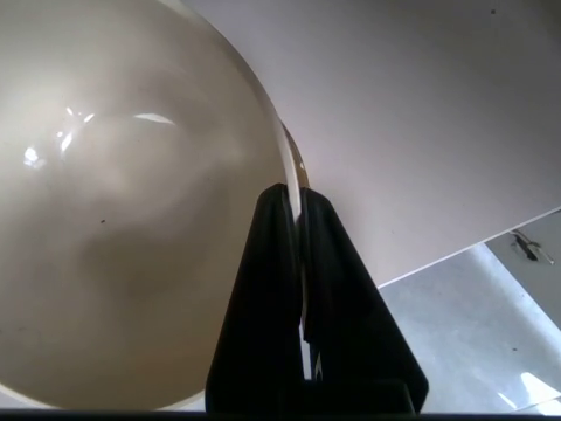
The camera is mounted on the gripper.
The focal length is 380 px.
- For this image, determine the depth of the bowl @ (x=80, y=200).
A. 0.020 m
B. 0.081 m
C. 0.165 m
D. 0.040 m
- C
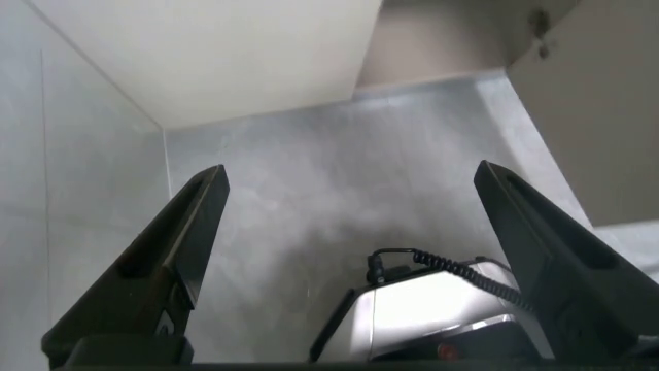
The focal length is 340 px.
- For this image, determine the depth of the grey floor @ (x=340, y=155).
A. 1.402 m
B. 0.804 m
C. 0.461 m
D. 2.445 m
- B
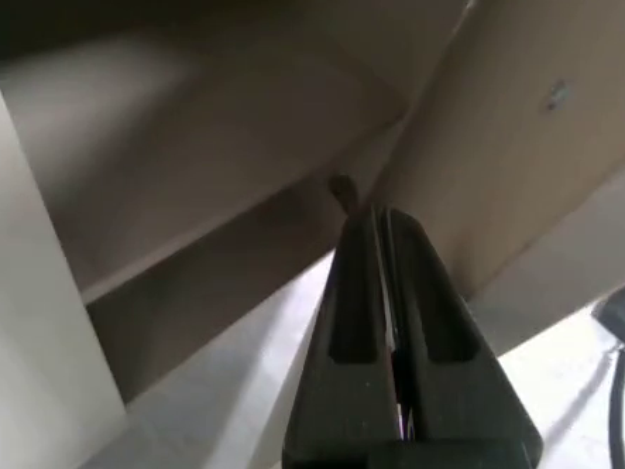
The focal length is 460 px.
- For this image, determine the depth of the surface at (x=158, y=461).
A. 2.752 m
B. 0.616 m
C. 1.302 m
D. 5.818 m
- B
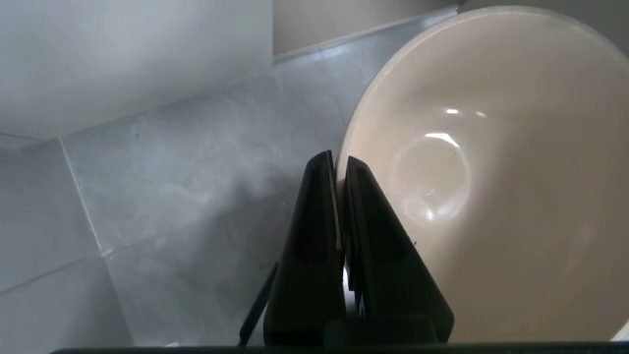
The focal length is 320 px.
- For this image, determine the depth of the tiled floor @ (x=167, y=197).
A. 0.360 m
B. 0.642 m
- B
